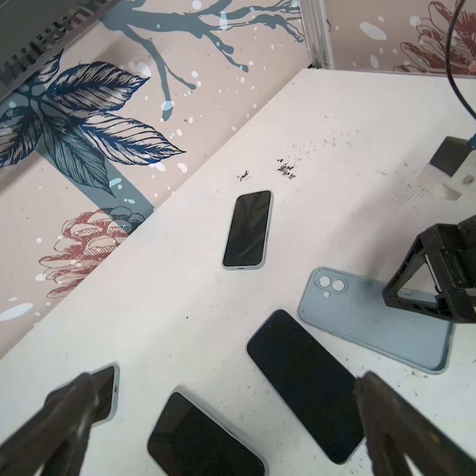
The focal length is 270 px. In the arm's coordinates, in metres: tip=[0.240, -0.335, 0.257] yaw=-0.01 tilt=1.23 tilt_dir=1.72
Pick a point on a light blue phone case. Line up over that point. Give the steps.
Light blue phone case: at (412, 338)
Spot straight below the gripper: (330, 449)
Error right in the picture ≈ 0.107 m
Error up in the picture ≈ 0.084 m
Picture right, in the arm's axes = (cos(yaw), sin(yaw)) = (cos(-0.01), sin(-0.01)) = (1.000, -0.010)
Picture up, in the arm's axes = (-sin(yaw), cos(yaw)) = (0.010, 1.000)
Move = error right · picture right + error up · picture up = 0.107 · (1.000, -0.010) + 0.084 · (0.010, 1.000) = (0.108, 0.083) m
Target = tip + move = (0.240, -0.335) + (0.108, 0.083) = (0.348, -0.252) m
Length of the move = √(0.108² + 0.083²) = 0.136 m
Lined up already (within 0.02 m)? 0.136 ≥ 0.02, so no
